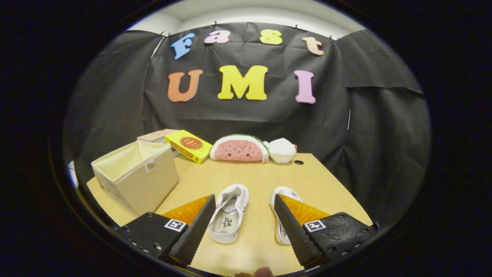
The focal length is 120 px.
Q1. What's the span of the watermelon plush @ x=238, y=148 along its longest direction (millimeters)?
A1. Estimated 273 mm.

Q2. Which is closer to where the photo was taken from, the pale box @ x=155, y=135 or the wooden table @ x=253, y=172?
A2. Closer: the wooden table

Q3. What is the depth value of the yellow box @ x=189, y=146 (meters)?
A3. Its depth is about 0.605 m.

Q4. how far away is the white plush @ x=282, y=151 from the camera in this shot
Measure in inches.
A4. The depth is 23.4 in.

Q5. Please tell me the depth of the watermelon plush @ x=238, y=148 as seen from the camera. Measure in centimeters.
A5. The camera is 59.7 cm from the watermelon plush @ x=238, y=148.

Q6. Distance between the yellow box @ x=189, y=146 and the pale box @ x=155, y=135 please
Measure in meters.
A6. About 0.268 m.

